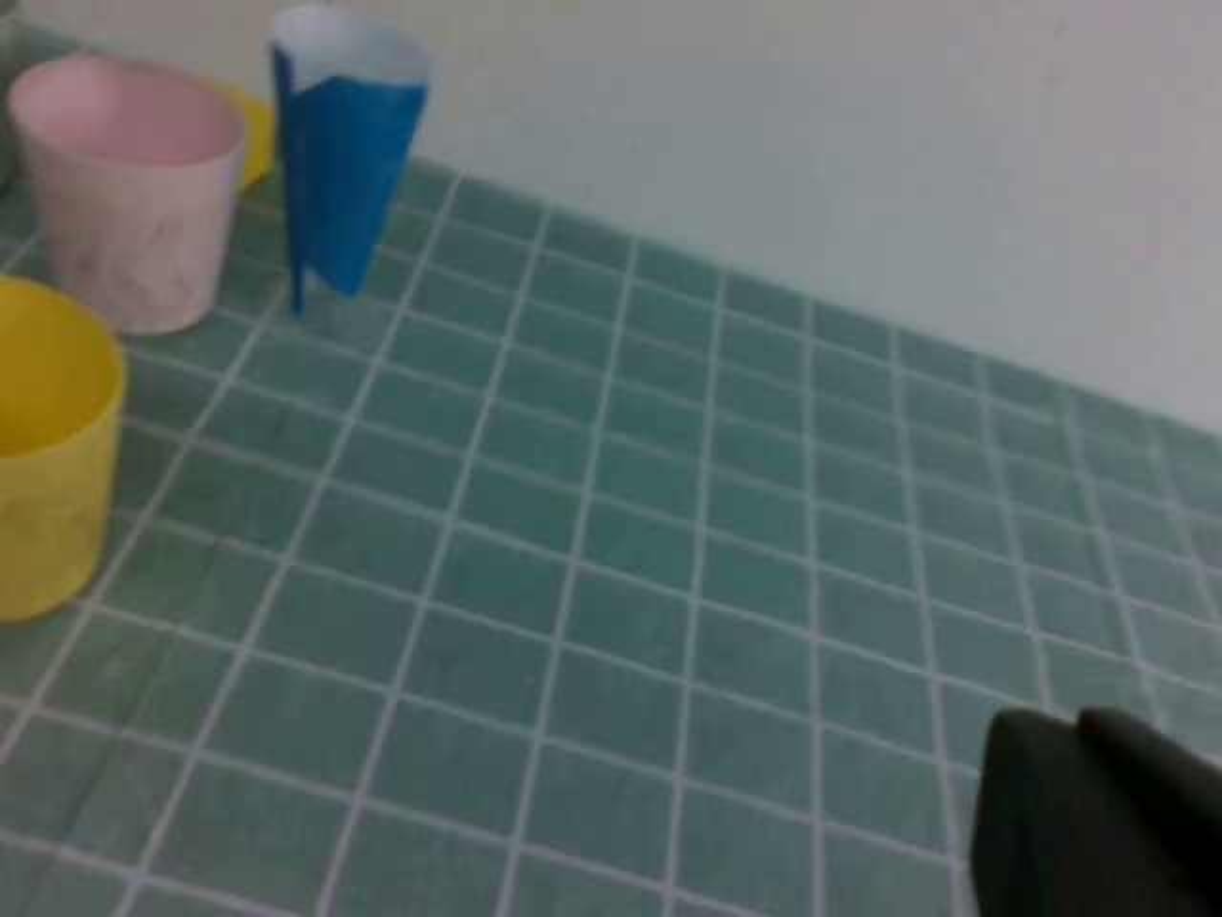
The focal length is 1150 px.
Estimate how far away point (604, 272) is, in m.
0.600
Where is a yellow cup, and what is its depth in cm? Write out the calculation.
Position in the image: (62, 362)
Opposite edges: (63, 297), (63, 600)
Apparent span = 600 − 297 = 303 px
Real span ≈ 9.3 cm
Distance = focal length × real span / apparent span = 1150 × 9.3 / 303 = 35.3 cm
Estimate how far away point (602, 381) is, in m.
0.532
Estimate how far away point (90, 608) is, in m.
0.367
